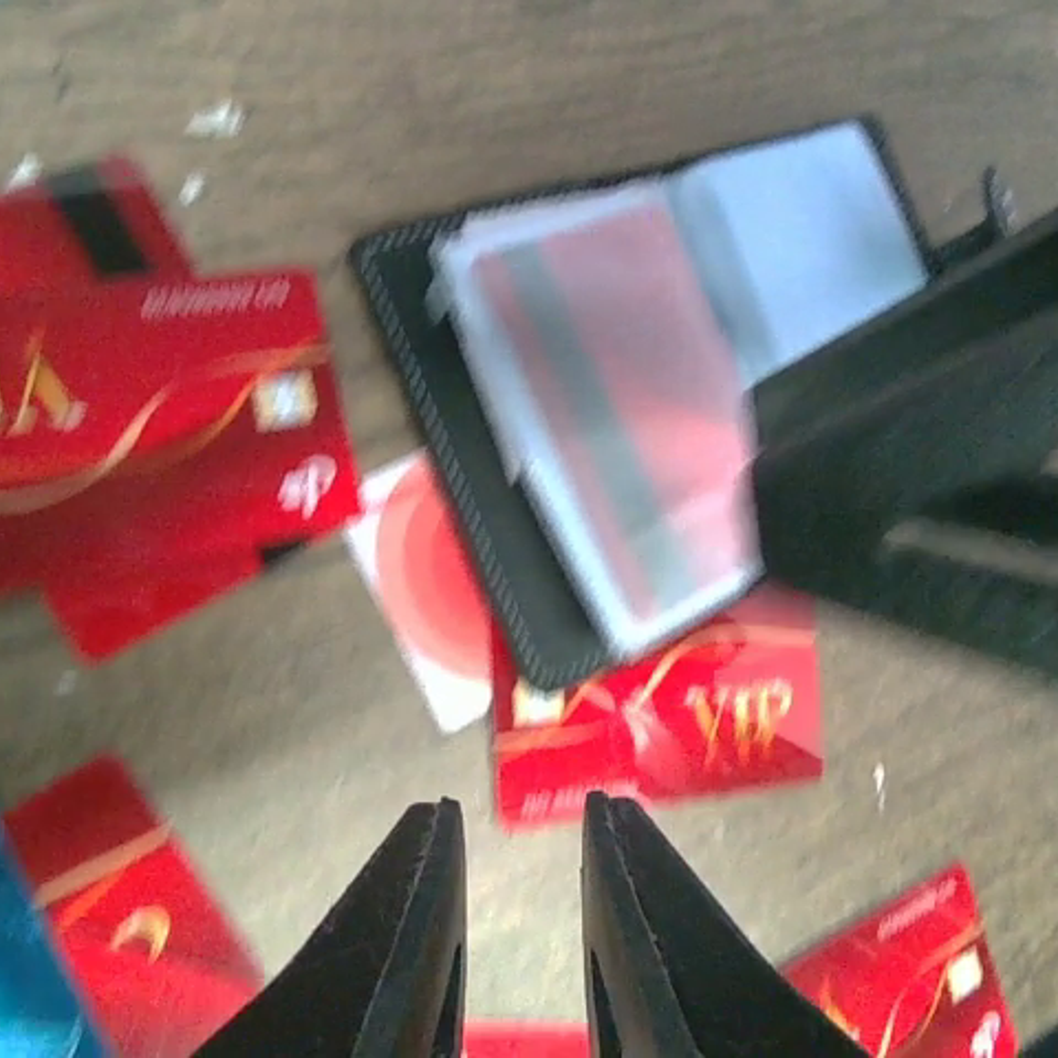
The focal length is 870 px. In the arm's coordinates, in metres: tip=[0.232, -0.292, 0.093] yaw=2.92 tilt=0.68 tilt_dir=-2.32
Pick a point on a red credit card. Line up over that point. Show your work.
Red credit card: at (137, 424)
Where the gripper would land: (368, 766)
Error right in the image ≈ -0.047 m
Error up in the image ≈ 0.065 m
Image right, in the arm's axes = (cos(yaw), sin(yaw)) = (cos(2.92), sin(2.92)) = (-0.976, 0.220)
Image up, in the arm's axes = (-sin(yaw), cos(yaw)) = (-0.220, -0.976)
Move = error right × image right + error up × image up = -0.047 × (-0.976, 0.220) + 0.065 × (-0.220, -0.976) = (0.032, -0.074) m
Goal = tip + move = (0.232, -0.292) + (0.032, -0.074) = (0.264, -0.366) m
Length of the move = √(0.032² + (-0.074)²) = 0.081 m
Already lined up (within 0.02 m)? 0.081 ≥ 0.02, so no
